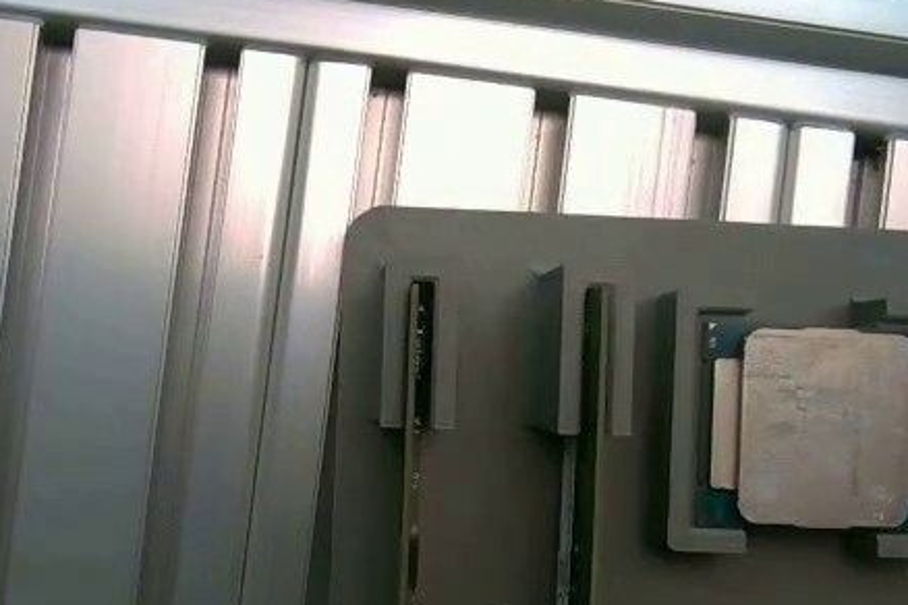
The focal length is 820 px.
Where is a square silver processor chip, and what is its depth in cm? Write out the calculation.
Pixel: (830, 419)
Edge pixels: (816, 527), (824, 331)
Span in the image = sqrt((824 - 816)**2 + (527 - 331)**2) = 196 px
True span ~ 4.3 cm
Distance from the camera = focal length * true span / span in the image = 820 * 4.3 / 196 = 18.0 cm
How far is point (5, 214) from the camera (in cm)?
19.4
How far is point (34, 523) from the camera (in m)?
0.19
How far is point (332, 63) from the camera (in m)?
0.20
